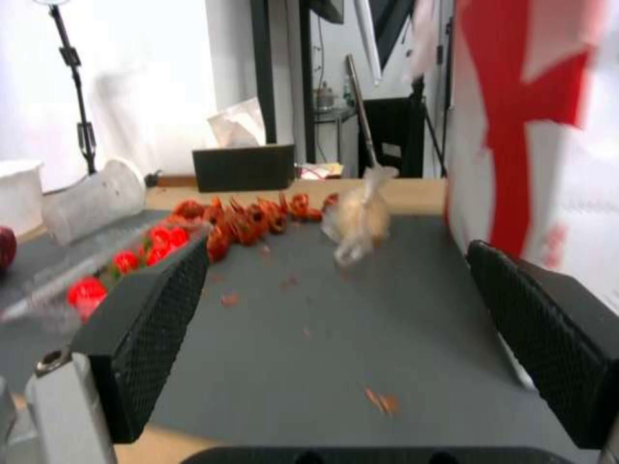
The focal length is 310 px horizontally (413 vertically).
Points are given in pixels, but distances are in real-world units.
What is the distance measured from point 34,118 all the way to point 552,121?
1.356 m

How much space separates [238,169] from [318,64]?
205.7 cm

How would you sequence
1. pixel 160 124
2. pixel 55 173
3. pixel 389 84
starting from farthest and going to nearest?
pixel 389 84 > pixel 55 173 > pixel 160 124

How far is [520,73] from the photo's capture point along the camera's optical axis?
20.5cm

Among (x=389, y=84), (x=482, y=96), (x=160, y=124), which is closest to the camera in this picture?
(x=482, y=96)

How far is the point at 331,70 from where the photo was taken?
262.6cm

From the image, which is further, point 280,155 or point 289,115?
point 289,115

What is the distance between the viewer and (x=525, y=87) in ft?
0.659

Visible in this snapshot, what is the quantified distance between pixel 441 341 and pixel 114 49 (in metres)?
1.015

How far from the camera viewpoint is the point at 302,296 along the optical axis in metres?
0.331

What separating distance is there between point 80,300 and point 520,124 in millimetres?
383

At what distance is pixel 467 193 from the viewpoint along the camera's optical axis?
0.298m

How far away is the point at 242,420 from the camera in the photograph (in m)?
0.207

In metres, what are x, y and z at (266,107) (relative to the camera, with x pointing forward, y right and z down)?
(0.947, -0.131, -0.283)

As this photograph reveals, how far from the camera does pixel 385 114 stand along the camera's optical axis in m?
2.594

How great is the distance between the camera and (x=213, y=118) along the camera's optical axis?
2.437ft

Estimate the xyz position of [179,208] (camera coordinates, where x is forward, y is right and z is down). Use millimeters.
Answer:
(533, -222, -30)

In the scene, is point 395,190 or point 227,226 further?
point 395,190

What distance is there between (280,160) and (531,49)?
564 millimetres

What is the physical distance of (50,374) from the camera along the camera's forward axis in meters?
0.063

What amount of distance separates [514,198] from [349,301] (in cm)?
16.0

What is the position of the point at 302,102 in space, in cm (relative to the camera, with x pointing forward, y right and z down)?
(128.9, -2.9, -40.1)

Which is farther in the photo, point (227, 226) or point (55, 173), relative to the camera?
point (55, 173)
